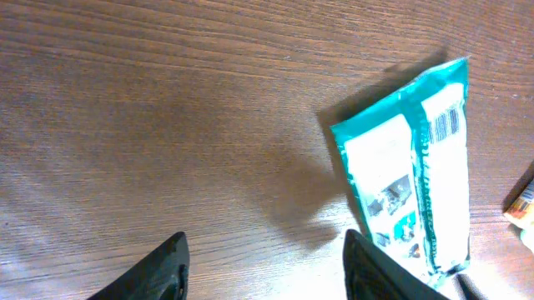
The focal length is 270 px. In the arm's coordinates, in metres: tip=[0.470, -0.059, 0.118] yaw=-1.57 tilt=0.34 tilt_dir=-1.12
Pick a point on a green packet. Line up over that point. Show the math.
Green packet: pixel (401, 141)
Going straight down, the gripper lands at: (217, 145)
Offset right in the picture ≈ 0.162 m
Offset up in the picture ≈ -0.004 m
Picture right, in the arm's axes = (cos(yaw), sin(yaw)) = (cos(-1.57), sin(-1.57)) = (0.001, -1.000)
Picture up, in the arm's axes = (-sin(yaw), cos(yaw)) = (1.000, 0.001)
Move = offset right × picture right + offset up × picture up = 0.162 × (0.001, -1.000) + (-0.004) × (1.000, 0.001) = (-0.004, -0.162) m
Goal = tip + move = (0.470, -0.059) + (-0.004, -0.162) = (0.466, -0.221) m
Distance to move = √((-0.004)² + (-0.162)²) = 0.162 m
Lined up already (within 0.02 m)? 0.162 ≥ 0.02, so no
